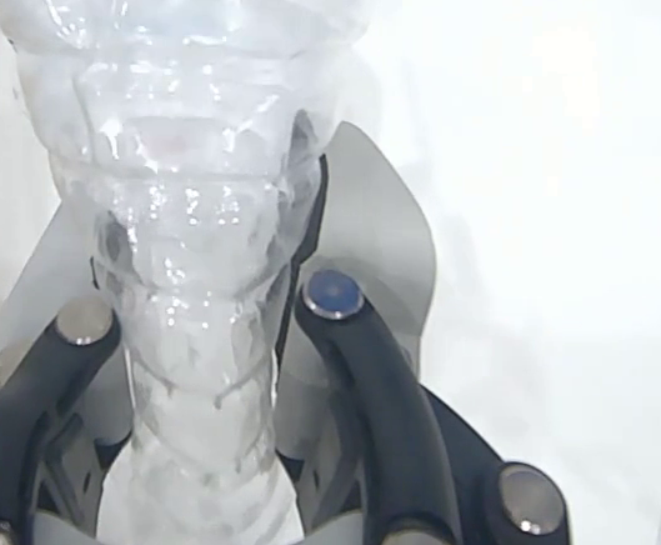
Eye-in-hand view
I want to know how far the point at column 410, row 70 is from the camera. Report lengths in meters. around 0.198 meters
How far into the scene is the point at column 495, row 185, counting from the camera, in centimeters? around 20.9 centimeters
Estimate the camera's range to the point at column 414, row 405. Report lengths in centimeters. around 7.9 centimeters
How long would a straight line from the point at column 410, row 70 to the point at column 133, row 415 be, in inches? around 5.7 inches
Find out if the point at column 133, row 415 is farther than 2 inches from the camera yes
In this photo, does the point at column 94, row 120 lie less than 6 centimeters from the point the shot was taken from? no
